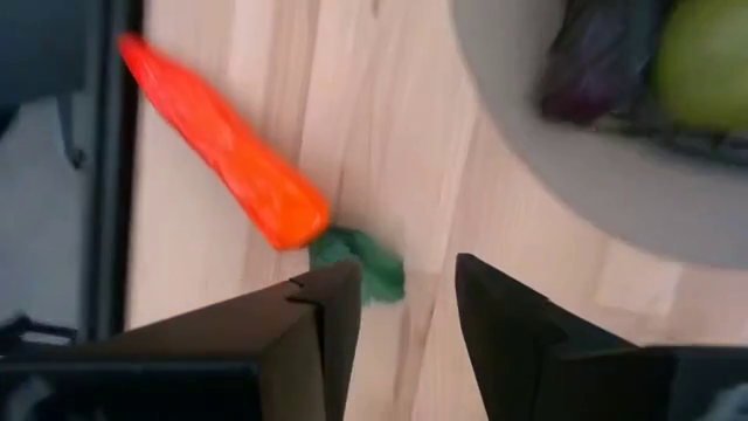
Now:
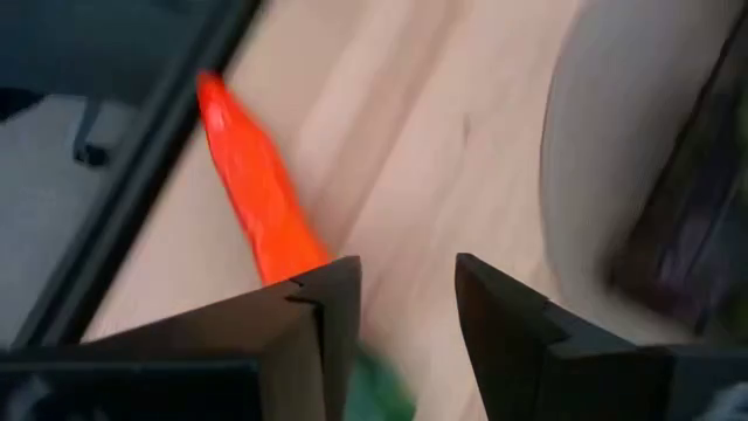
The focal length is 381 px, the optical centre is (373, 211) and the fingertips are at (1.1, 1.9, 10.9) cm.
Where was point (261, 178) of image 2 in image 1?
[205, 116]
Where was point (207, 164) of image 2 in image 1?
[160, 121]
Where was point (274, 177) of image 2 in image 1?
[218, 114]
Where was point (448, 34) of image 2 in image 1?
out of view
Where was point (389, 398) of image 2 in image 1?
[375, 259]
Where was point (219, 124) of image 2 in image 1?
[152, 80]
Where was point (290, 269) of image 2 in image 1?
[258, 184]
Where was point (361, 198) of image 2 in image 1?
[302, 101]
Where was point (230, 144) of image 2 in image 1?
[169, 95]
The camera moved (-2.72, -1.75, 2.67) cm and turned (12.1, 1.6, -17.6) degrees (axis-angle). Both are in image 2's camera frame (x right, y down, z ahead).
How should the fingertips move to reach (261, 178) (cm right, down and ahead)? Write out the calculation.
In image 1: (205, 116)
Lens distortion: small
Corrected for the turn = (205, 116) rotated by (-12.1, -1.6, 17.6) degrees = (223, 151)
Shift in x = 223 − 261 = -38 px
Pixels from centre = 223 − 373 = -150 px
Depth = (focal length × move right − pixels from centre × move ahead) / shift = (381 × (-2.72) − (-150) × 2.67) / (-38) = (-1036.32 − (-400.5)) / (-38) = -635.82 / (-38) = 16.7 cm
Right of the camera = (x − centre x) × depth / focal length = (261 − 373) × 16.7 / 381 = -4.9 cm
Down from the camera = (y − centre y) × depth / focal length = (178 − 211) × 16.7 / 381 = -1.4 cm
Offset = (right, down, depth) − fingertips = (-4.9, -1.4, 16.7) − (1.1, 1.9, 10.9) = (-6.0, -3.3, 5.8) cm
Between the fingers? no
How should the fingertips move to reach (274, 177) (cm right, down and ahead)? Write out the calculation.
In image 1: (218, 114)
Lens distortion: small
Corrected for the turn = (218, 114) rotated by (-12.1, -1.6, 17.6) degrees = (236, 153)
Shift in x = 236 − 274 = -38 px
Pixels from centre = 236 − 373 = -137 px
Depth = (focal length × move right − pixels from centre × move ahead) / shift = (381 × (-2.72) − (-137) × 2.67) / (-38) = (-1036.32 − (-365.79)) / (-38) = -670.53 / (-38) = 17.6 cm
Right of the camera = (x − centre x) × depth / focal length = (274 − 373) × 17.6 / 381 = -4.6 cm
Down from the camera = (y − centre y) × depth / focal length = (177 − 211) × 17.6 / 381 = -1.6 cm
Offset = (right, down, depth) − fingertips = (-4.6, -1.6, 17.6) − (1.1, 1.9, 10.9) = (-5.7, -3.5, 6.7) cm
Between the fingers? no
